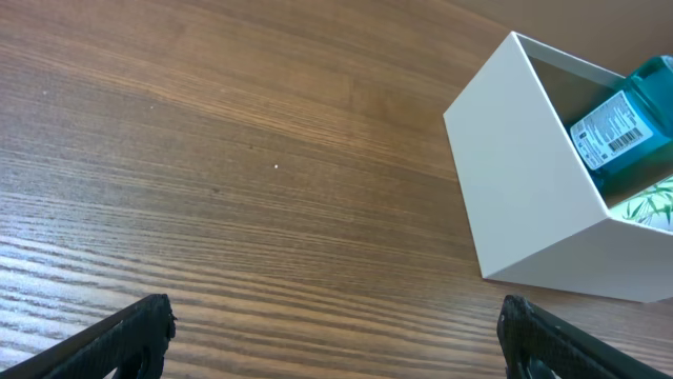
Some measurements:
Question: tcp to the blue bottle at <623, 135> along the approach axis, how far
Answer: 22.8 centimetres

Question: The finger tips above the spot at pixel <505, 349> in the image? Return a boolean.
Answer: true

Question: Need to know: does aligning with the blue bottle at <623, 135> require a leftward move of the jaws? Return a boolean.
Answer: false

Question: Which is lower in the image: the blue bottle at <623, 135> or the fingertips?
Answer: the fingertips

